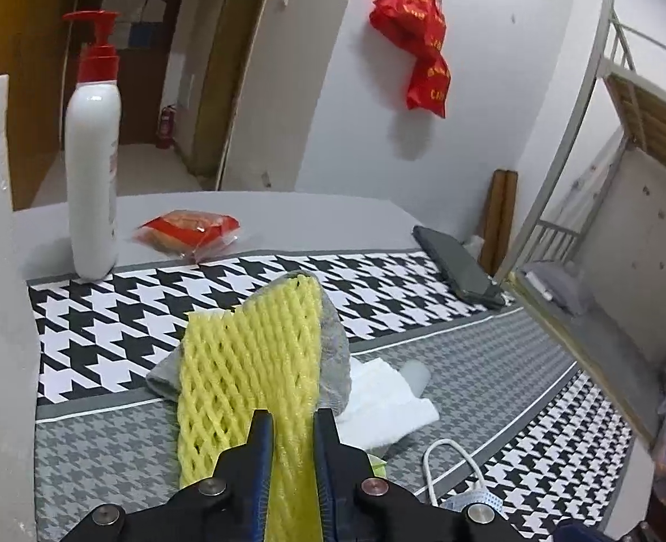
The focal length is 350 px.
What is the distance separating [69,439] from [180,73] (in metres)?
3.771

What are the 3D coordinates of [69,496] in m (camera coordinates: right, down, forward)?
(-0.116, 0.096, 0.096)

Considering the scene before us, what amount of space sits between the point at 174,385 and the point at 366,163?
143.6 cm

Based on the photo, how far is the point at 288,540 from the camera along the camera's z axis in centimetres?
8.3

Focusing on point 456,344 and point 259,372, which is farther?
point 456,344

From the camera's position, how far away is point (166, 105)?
301.7cm

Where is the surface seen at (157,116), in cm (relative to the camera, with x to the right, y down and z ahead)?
(-172.6, -168.5, 304.0)

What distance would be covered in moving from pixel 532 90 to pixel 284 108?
1601mm

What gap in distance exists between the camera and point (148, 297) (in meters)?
0.224

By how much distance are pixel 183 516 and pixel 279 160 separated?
1.503m

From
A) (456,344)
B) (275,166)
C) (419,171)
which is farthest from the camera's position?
(419,171)

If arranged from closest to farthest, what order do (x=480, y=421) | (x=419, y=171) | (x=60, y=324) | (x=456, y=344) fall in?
(x=60, y=324)
(x=480, y=421)
(x=456, y=344)
(x=419, y=171)

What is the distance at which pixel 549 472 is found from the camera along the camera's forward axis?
7.73 inches

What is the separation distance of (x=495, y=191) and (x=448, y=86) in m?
0.961

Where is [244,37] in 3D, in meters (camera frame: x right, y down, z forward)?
(-0.570, -1.764, 2.106)

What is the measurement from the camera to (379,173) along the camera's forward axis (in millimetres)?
1541

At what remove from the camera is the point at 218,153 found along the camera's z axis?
8.433ft

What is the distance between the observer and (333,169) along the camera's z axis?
1403mm

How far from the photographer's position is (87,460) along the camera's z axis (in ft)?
0.377

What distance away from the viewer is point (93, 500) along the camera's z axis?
0.330 feet

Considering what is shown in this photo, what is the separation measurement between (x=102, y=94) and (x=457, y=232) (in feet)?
7.235

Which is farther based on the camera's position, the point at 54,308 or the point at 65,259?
the point at 65,259

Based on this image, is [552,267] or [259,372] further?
[552,267]
